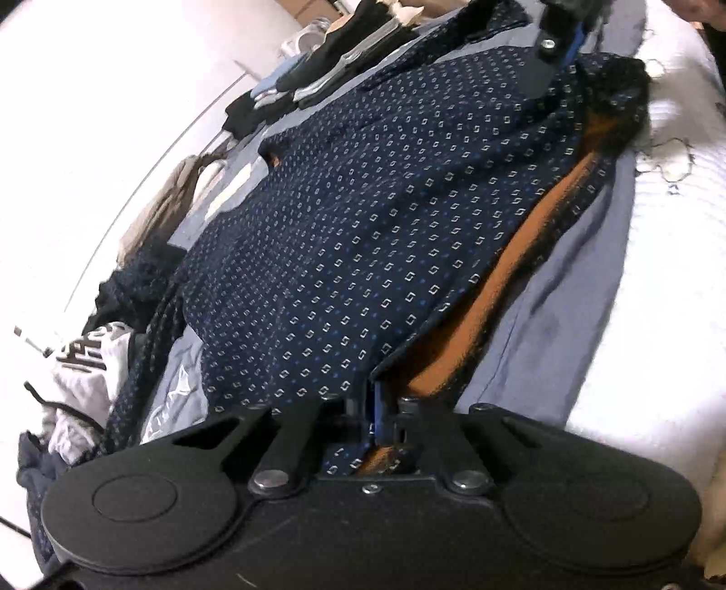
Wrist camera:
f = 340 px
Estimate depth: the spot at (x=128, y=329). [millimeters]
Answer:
510 millimeters.
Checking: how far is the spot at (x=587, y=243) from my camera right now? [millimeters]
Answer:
153 millimeters.
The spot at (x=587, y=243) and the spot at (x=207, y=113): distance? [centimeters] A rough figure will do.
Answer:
199 centimeters.
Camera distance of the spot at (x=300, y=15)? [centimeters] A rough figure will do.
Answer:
152 centimeters.
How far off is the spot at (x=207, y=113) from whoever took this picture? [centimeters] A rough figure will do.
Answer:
152 centimeters.
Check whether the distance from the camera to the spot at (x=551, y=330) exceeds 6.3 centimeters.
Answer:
Yes.
